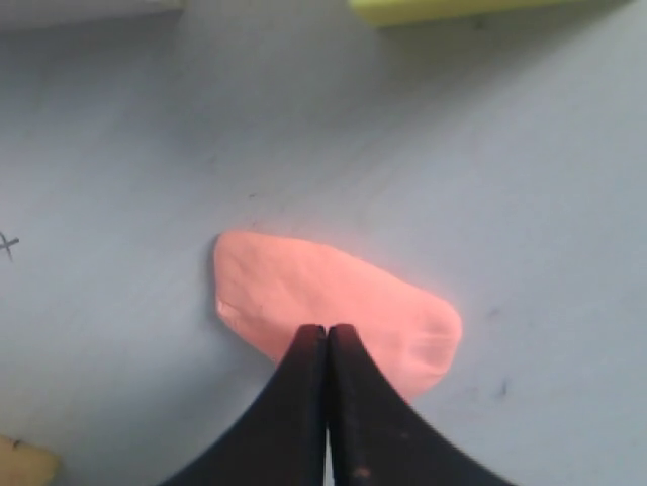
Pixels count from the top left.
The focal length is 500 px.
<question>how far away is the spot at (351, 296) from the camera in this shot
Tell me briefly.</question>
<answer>Seen from the camera, the spot at (351, 296) lies at a depth of 13.4 cm.</answer>
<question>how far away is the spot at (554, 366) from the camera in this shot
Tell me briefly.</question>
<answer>Seen from the camera, the spot at (554, 366) lies at a depth of 14.3 cm.</answer>
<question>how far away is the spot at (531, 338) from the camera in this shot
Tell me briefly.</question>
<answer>Seen from the camera, the spot at (531, 338) lies at a depth of 14.1 cm.</answer>
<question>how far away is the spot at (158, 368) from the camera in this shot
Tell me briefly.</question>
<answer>Seen from the camera, the spot at (158, 368) lies at a depth of 16.4 cm.</answer>
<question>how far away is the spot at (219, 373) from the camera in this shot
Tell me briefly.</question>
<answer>Seen from the camera, the spot at (219, 373) lies at a depth of 16.1 cm.</answer>
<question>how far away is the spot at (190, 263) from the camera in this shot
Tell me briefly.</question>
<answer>Seen from the camera, the spot at (190, 263) lies at a depth of 15.0 cm.</answer>
